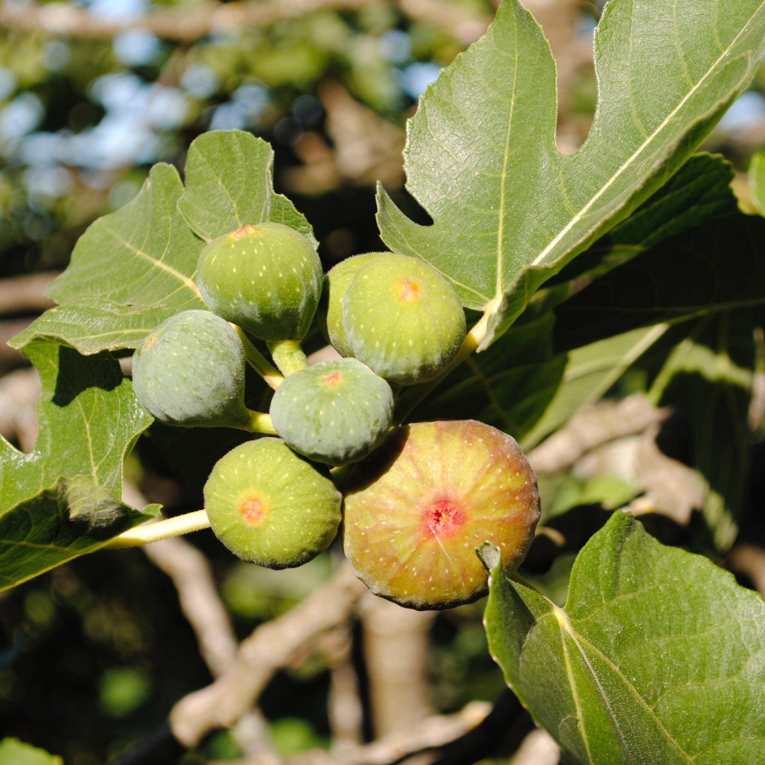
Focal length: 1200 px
The surface at (722, 231) is at a depth of 37.5 cm.
The distance from the camera to the fig cluster comes out to 26.3 cm.
Relative to the camera, the large green leaf at (161, 245) sits at a depth of 34.1 cm.
The depth of the surface at (269, 498) is 26.8 cm.
